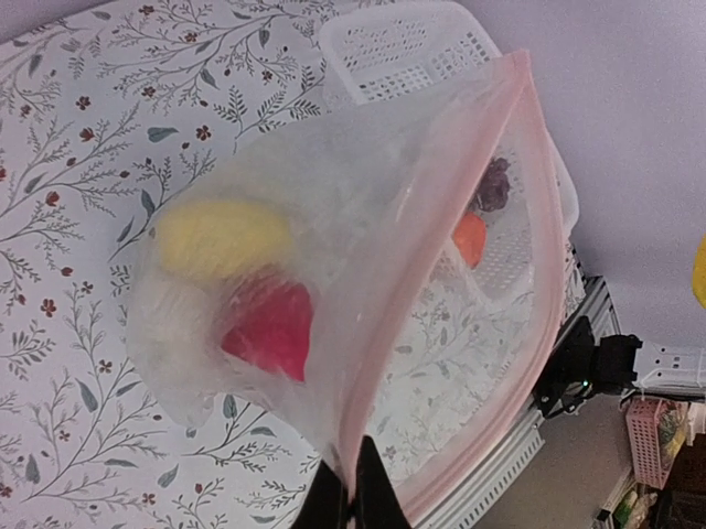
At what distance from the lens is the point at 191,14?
0.365 metres

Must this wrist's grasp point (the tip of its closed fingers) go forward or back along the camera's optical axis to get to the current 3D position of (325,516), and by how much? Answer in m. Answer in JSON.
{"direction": "back", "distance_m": 0.035}

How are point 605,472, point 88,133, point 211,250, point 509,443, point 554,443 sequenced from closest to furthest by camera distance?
1. point 211,250
2. point 88,133
3. point 509,443
4. point 554,443
5. point 605,472

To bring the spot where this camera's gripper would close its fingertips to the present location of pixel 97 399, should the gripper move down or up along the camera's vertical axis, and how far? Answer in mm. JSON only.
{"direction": "down", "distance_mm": 80}

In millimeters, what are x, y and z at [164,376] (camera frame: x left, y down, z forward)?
(167, 106, 302)

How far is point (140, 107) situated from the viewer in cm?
33.2

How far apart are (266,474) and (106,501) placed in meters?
0.173

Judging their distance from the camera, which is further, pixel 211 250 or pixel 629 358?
pixel 629 358

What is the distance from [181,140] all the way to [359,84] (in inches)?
9.16

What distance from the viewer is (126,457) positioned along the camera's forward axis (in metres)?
0.284

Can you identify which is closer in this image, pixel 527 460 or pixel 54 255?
pixel 54 255

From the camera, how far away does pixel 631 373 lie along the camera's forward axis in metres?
0.410

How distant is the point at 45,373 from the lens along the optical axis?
10.34 inches

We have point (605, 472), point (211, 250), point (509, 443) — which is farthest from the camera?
point (605, 472)

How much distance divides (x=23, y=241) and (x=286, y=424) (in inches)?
12.72

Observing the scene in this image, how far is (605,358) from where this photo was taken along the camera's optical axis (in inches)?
17.94

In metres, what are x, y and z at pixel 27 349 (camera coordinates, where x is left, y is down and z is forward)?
(0.304, 0.085, 0.257)

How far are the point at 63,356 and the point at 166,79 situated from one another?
0.997 feet

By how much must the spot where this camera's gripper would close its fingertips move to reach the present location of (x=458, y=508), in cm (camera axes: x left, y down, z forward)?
(-15.1, 29.5, 33.7)

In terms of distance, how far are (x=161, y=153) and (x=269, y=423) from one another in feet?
0.966

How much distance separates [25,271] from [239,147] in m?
0.256

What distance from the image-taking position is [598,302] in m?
0.630

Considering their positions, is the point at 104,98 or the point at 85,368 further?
the point at 104,98

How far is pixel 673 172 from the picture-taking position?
43.2cm

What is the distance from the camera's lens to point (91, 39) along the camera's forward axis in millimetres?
310

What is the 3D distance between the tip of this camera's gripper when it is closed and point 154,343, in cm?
26.4

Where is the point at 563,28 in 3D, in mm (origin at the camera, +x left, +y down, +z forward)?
(-347, -377, 464)
